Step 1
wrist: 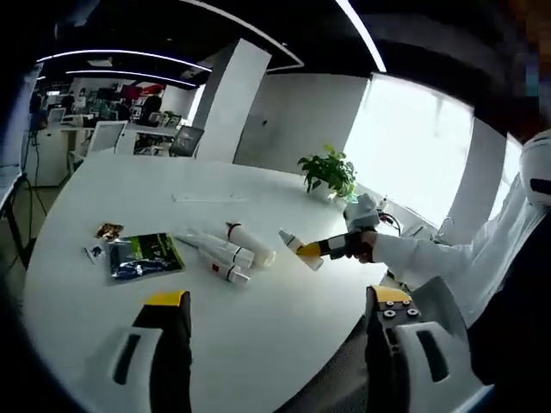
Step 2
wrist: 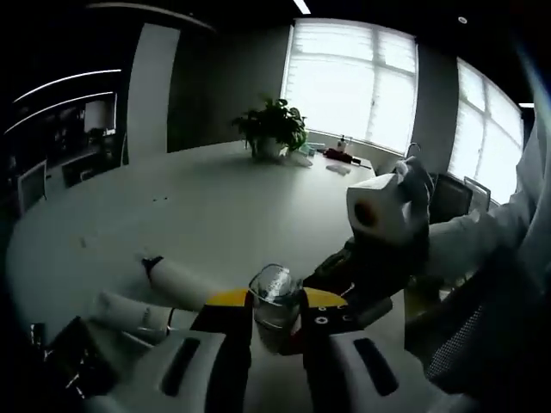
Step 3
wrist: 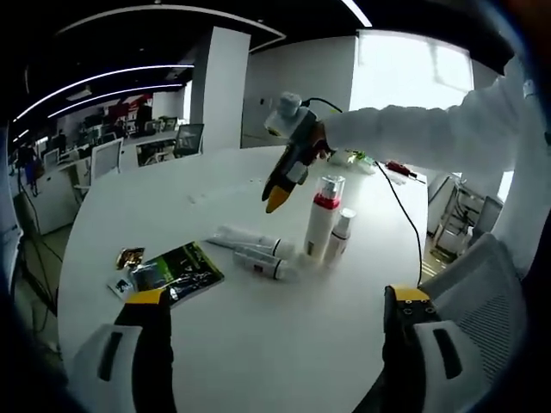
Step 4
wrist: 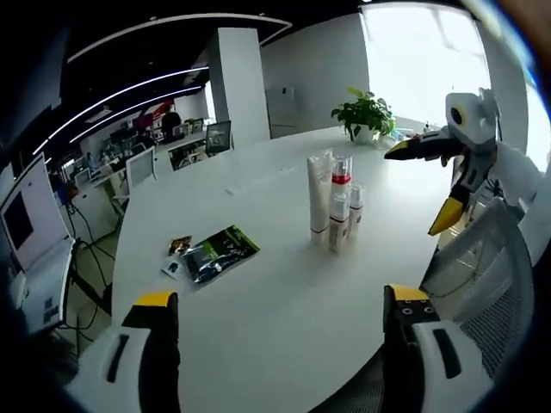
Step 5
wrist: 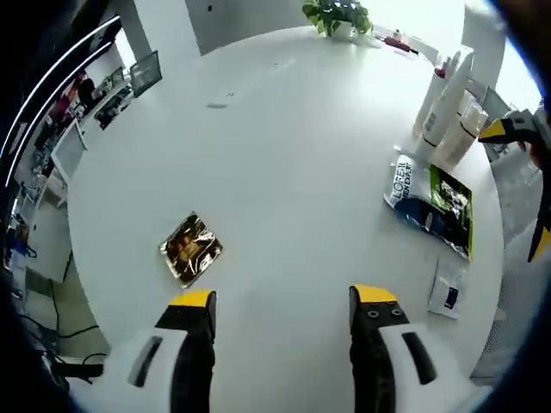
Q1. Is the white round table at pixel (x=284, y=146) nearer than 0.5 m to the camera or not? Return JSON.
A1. {"value": true}

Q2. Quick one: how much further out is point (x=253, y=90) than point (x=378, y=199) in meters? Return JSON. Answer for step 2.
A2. {"value_m": 2.12}

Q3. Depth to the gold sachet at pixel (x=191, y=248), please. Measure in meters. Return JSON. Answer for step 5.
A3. {"value_m": 0.17}

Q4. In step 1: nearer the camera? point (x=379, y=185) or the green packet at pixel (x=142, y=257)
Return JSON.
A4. {"value": "green packet at pixel (x=142, y=257)"}

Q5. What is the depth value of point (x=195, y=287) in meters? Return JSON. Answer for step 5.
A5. {"value_m": 0.15}

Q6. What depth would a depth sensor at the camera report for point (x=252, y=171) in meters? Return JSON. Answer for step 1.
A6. {"value_m": 1.27}

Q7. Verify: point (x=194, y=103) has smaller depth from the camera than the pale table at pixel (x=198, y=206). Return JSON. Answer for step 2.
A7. {"value": false}

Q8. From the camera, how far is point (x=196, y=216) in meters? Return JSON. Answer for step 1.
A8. {"value_m": 0.49}

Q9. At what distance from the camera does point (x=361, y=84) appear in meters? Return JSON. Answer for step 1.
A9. {"value_m": 2.24}

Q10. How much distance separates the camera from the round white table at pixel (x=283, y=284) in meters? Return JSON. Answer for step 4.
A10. {"value_m": 0.29}

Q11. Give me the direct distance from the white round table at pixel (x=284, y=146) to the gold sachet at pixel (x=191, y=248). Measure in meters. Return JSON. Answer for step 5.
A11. {"value_m": 0.16}

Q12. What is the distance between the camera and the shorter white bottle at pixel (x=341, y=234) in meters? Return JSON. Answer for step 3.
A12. {"value_m": 0.28}

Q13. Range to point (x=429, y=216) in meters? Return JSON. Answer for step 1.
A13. {"value_m": 1.76}

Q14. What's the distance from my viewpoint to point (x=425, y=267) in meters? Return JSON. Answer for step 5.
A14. {"value_m": 0.14}

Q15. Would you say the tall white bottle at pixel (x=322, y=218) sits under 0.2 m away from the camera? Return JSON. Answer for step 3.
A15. {"value": false}

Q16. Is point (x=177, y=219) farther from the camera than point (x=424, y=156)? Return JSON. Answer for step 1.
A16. {"value": false}

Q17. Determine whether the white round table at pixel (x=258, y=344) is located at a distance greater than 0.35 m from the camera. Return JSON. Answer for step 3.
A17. {"value": false}

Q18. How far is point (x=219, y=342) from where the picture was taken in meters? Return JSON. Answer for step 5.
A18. {"value_m": 0.13}

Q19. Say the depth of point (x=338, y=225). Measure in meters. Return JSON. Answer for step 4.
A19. {"value_m": 0.30}

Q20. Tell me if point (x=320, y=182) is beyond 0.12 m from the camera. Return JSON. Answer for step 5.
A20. {"value": true}

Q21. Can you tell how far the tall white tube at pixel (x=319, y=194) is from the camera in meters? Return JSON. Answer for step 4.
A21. {"value_m": 0.30}

